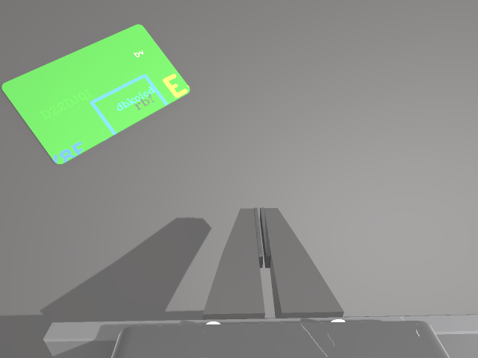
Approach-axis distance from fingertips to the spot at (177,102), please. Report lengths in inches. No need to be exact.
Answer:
3 inches
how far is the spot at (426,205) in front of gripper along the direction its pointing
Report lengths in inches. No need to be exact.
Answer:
2 inches
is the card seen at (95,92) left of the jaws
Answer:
Yep
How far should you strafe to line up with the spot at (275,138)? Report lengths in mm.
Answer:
Right: 15 millimetres
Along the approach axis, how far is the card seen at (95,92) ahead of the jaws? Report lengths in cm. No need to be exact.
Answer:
6 centimetres
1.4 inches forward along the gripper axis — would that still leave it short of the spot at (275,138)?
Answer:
Yep
